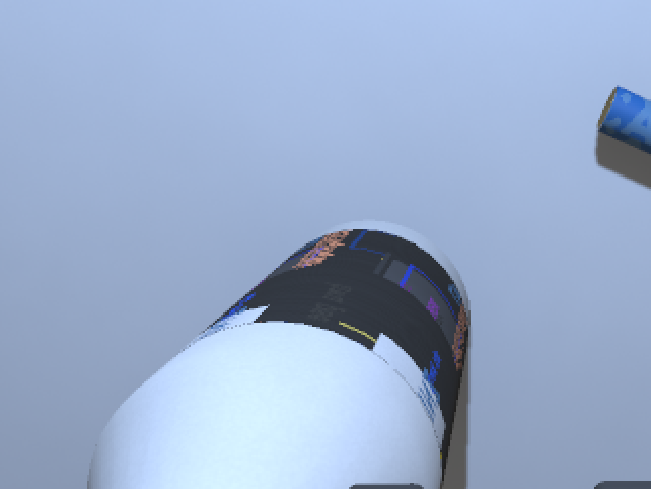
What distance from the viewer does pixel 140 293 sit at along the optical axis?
0.292 m

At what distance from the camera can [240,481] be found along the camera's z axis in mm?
131

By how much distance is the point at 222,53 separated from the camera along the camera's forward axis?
0.880 ft

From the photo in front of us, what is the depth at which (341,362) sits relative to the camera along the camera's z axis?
0.154 m
